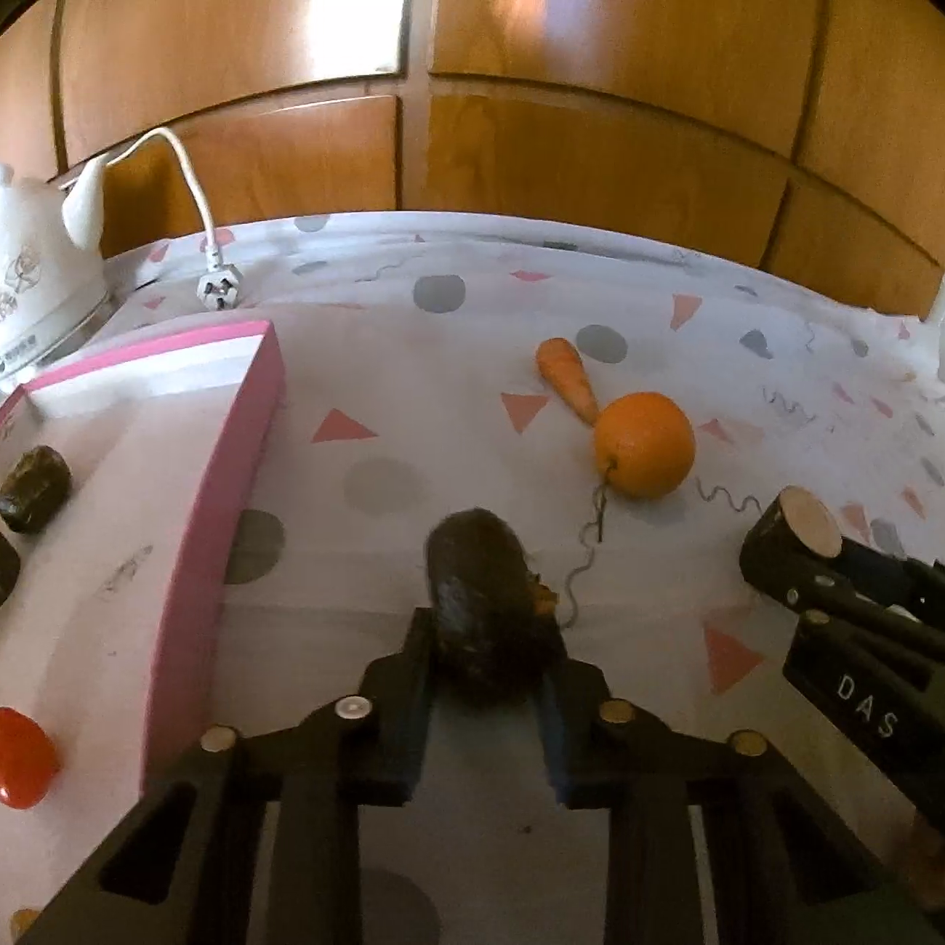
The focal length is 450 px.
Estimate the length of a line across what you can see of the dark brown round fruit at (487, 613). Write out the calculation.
Physical span ≈ 4.6 cm
Opposite edges: (451, 515), (519, 696)
Apparent span = √((519 − 451)² + (696 − 515)²) = 193 px
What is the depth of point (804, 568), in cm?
11.8
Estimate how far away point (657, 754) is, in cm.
6.3
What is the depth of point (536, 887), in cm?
7.8
